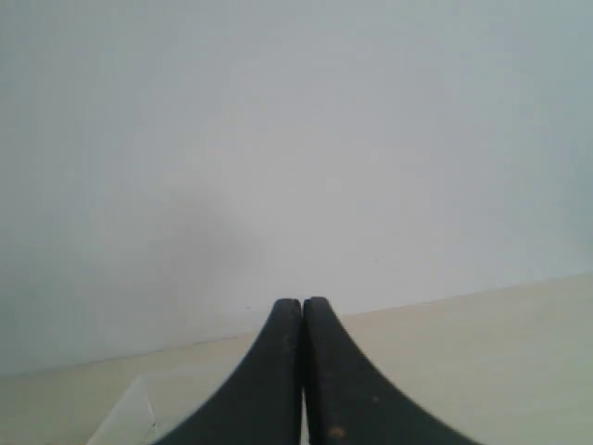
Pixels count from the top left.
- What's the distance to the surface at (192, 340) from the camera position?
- approx. 71.6 centimeters
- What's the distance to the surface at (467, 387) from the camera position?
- approx. 48.9 centimeters
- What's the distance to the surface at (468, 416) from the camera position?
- approx. 44.9 centimeters
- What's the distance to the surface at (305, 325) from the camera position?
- approx. 9.9 centimeters
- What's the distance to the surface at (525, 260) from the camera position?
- approx. 65.8 centimeters
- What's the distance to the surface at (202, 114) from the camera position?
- approx. 60.8 centimeters
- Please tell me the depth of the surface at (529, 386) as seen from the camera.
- approx. 47.4 centimeters
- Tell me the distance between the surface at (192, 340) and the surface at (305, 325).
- approx. 66.5 centimeters
